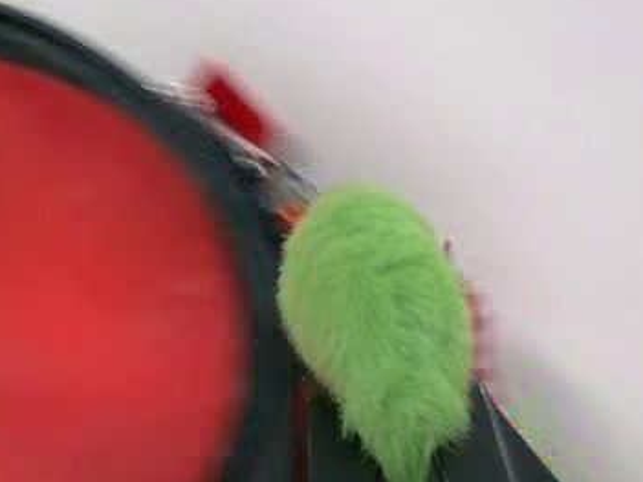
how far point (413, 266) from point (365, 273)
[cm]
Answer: 0.5 cm
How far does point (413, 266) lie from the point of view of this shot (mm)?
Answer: 76 mm
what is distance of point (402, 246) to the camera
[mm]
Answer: 77 mm
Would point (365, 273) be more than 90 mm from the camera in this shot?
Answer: no
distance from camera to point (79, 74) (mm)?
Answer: 172 mm
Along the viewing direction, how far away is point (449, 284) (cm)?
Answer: 7.8 cm
